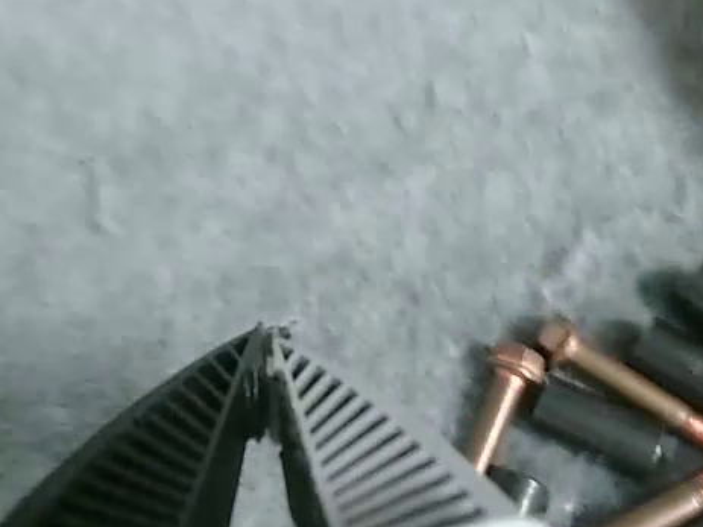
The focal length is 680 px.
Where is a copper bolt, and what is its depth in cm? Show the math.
Position in the image: (521, 366)
Opposite edges: (491, 463), (523, 345)
Span in the image = √((523 − 491)² + (463 − 345)²) = 122 px
Physical span ≈ 3.6 cm
Depth = focal length × physical span / span in the image = 680 × 3.6 / 122 = 20.1 cm
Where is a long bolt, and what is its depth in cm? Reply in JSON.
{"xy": [562, 340], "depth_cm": 20.8}
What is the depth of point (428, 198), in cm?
25.6
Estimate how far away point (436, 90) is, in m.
0.280
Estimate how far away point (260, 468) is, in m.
0.224
